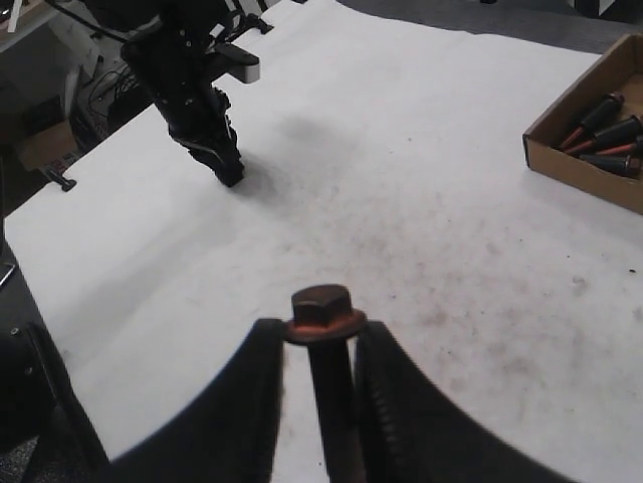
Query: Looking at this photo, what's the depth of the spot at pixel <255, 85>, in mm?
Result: 720 millimetres
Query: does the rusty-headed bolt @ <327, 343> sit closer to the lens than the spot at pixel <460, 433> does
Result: no
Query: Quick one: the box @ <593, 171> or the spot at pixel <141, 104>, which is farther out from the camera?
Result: the spot at pixel <141, 104>
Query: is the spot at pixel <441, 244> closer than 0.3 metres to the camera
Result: no
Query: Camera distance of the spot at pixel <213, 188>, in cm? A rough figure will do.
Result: 60 centimetres
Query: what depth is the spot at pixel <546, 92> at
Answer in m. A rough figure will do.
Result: 0.50 metres
